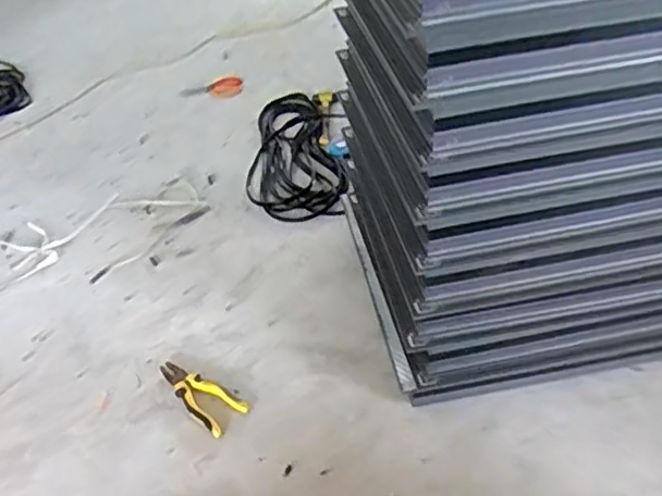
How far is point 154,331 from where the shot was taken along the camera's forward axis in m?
1.27

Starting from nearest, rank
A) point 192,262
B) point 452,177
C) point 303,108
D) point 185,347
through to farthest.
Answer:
1. point 452,177
2. point 185,347
3. point 192,262
4. point 303,108

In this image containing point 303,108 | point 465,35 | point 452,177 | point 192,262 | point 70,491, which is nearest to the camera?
point 465,35

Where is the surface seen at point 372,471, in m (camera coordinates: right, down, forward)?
(0.062, 0.333, 1.012)

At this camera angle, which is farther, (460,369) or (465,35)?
(460,369)

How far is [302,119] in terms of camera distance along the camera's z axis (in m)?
1.81

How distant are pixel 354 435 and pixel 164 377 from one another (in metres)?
0.36

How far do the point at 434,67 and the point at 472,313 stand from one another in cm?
38.8

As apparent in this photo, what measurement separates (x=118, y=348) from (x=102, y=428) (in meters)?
0.16

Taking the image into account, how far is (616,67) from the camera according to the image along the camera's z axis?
772 mm

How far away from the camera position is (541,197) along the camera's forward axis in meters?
0.86

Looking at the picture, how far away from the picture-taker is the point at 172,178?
63.91 inches

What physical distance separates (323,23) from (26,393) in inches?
68.88

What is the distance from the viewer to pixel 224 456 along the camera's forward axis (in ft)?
3.43

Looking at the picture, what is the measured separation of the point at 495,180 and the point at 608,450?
49.0cm

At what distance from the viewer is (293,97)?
6.391 ft

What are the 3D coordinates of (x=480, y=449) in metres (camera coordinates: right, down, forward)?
(0.237, 0.320, 1.075)

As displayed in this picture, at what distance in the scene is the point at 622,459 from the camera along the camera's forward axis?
1015mm

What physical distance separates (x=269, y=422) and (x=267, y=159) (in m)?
0.77

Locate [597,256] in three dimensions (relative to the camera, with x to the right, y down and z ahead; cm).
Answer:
(37.3, 1.1, 95.2)

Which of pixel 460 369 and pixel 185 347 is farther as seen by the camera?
pixel 185 347

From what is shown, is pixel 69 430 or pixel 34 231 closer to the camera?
pixel 69 430

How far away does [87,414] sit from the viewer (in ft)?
3.73
